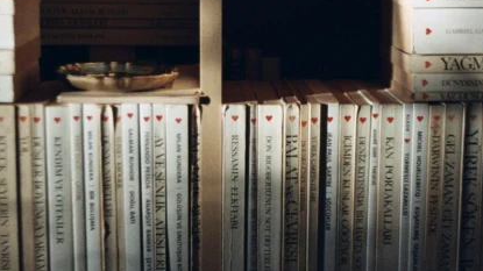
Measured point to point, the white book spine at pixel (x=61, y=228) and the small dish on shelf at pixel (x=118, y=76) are 131 millimetres apart.
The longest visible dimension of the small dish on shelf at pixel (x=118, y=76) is 96 millimetres.
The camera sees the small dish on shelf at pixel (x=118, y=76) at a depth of 1026 millimetres.
